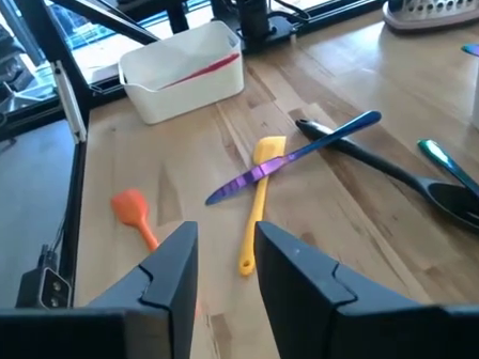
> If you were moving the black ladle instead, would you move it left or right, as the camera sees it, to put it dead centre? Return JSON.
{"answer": "left"}
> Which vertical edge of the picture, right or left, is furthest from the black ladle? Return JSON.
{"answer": "left"}
